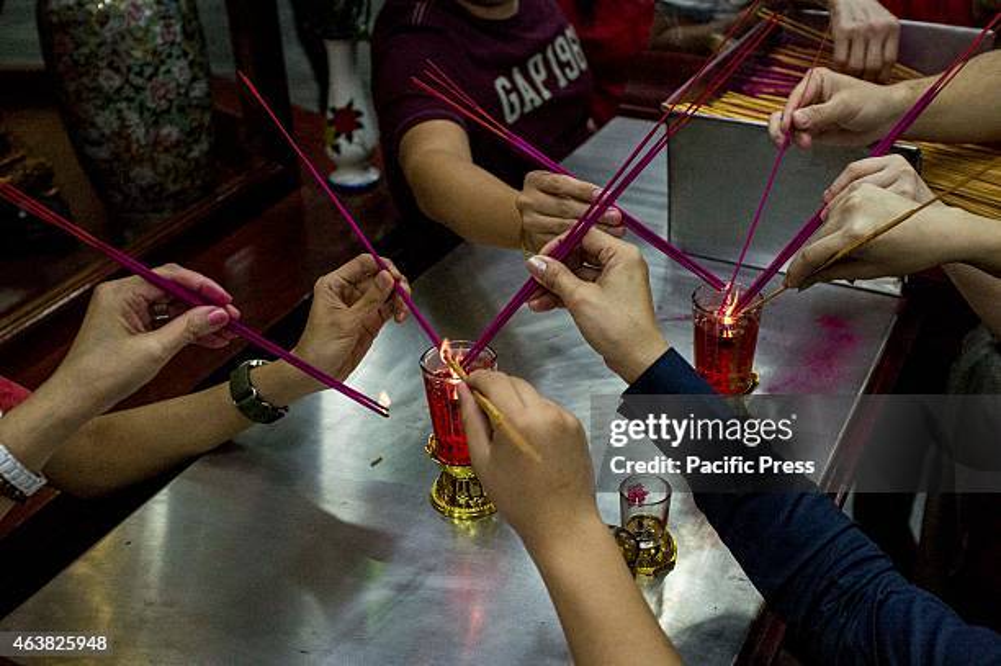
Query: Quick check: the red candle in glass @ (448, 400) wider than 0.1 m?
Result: no
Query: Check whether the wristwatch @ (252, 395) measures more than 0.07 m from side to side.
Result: no
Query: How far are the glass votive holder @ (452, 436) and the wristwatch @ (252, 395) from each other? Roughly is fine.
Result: That's roughly 0.2 m.
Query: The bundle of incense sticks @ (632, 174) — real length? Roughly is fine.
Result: That's around 0.3 m.
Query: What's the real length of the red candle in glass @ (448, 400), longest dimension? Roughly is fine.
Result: I'd guess 0.1 m.
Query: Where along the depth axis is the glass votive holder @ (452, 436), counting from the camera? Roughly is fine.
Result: It's 1.2 m away.
